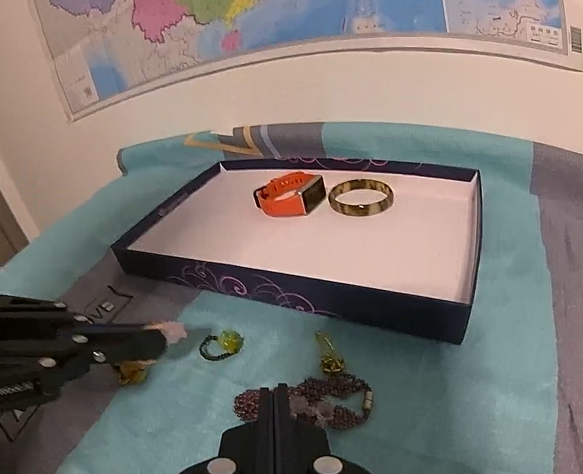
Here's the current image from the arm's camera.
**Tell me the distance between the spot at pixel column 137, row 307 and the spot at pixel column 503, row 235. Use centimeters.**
31.0 cm

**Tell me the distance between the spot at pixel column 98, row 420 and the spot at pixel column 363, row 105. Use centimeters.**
42.1 cm

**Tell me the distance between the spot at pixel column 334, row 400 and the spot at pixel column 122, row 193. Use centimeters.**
49.9 cm

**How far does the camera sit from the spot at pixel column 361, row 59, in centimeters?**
38.2 cm

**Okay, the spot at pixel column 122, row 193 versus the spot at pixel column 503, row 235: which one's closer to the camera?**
the spot at pixel column 503, row 235

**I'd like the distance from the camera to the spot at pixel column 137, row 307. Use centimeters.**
26.9 cm

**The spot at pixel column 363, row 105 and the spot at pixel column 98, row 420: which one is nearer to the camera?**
the spot at pixel column 98, row 420

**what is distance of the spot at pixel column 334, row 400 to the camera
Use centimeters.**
16.8 cm

